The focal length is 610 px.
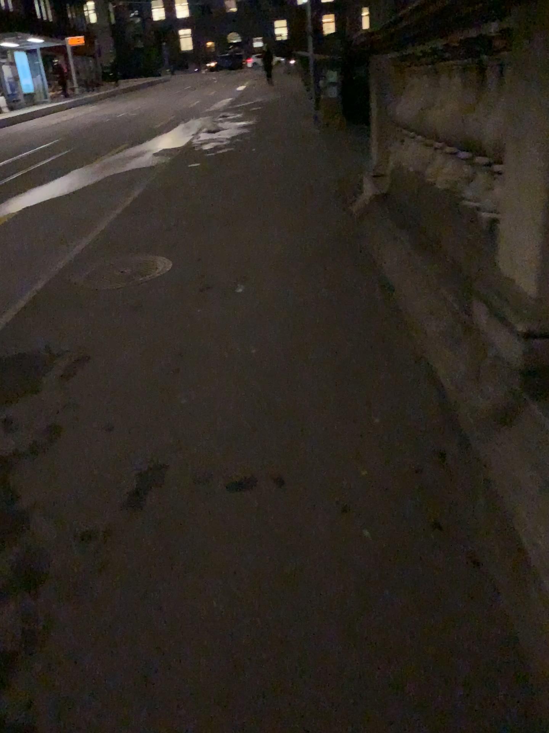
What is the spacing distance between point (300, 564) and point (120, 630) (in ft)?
1.71

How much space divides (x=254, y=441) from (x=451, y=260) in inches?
43.2

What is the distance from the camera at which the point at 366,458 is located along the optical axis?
2.15 metres

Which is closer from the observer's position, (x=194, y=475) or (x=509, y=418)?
(x=509, y=418)

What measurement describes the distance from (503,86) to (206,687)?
66.3 inches

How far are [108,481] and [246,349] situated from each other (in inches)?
44.0

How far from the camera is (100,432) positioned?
8.29 ft

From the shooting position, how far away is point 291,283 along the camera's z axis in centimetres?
386

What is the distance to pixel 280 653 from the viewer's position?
4.90ft

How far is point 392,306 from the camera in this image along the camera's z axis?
325cm

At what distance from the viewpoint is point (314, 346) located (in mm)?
3045

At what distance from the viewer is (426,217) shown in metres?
3.16

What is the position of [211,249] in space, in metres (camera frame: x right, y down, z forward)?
(-0.49, -0.86, 4.77)

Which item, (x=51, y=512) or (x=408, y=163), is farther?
(x=408, y=163)

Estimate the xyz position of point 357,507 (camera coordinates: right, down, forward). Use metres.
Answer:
(0.27, 0.47, 1.94)

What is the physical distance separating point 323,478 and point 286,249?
2718 millimetres

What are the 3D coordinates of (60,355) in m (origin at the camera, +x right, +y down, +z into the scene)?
(-1.15, -0.02, 3.28)

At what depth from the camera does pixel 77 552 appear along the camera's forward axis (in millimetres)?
1913

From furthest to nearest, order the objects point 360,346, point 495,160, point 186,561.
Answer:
point 360,346, point 495,160, point 186,561

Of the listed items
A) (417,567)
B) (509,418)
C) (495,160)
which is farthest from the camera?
(495,160)

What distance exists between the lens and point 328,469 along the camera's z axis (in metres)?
2.12

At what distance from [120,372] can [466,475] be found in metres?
1.81

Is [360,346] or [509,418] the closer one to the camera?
[509,418]
